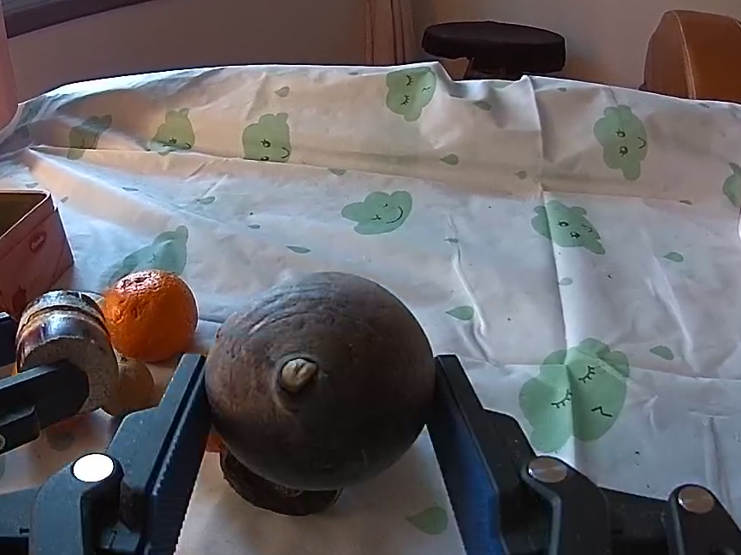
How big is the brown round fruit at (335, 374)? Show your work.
Physical span ≈ 4.5 cm
Edge pixels: (224, 440), (418, 325)
Span in the image = √((418 − 224)² + (440 − 325)²) = 226 px
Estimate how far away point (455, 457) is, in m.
0.089
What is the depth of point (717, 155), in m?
0.325
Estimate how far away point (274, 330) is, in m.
0.098
